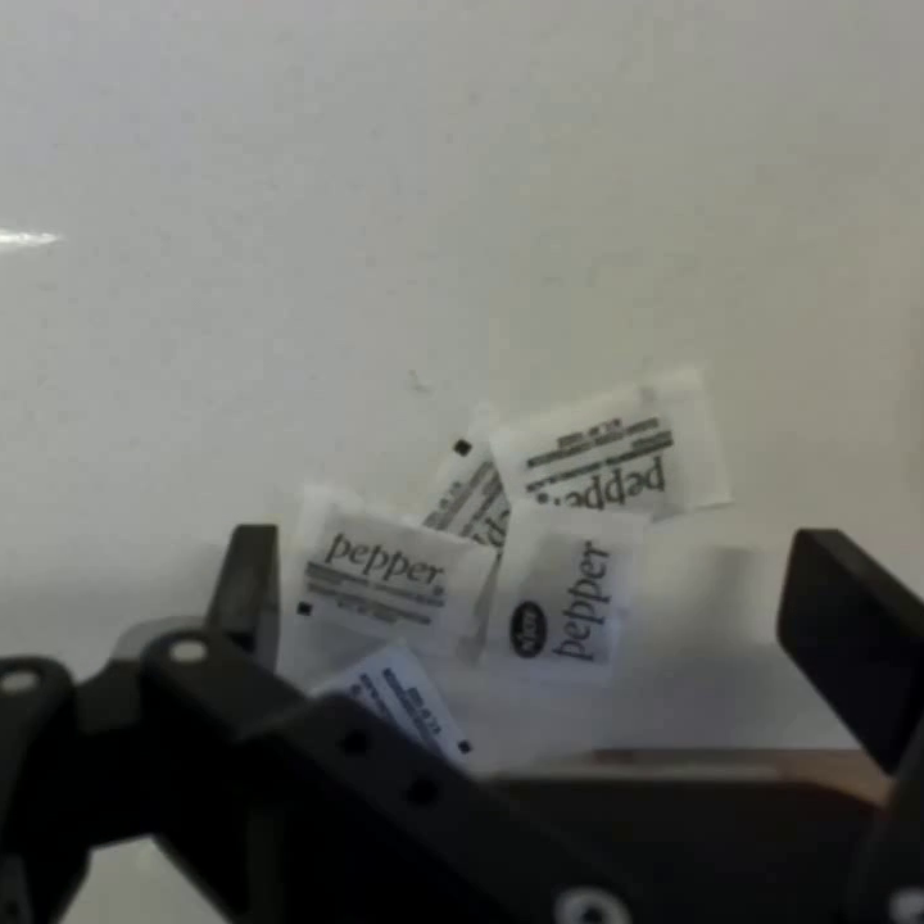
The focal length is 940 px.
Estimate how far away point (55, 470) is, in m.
0.17
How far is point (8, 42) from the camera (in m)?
0.15
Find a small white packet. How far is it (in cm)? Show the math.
Pixel: (621, 451)
Edges: (505, 487), (715, 433)
Size in pixels = √((715 - 505)² + (487 - 433)²) = 217 px
Real size ≈ 3.8 cm
Depth = focal length × real size / size in pixels = 940 × 3.8 / 217 = 16.5 cm
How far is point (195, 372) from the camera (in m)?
0.17
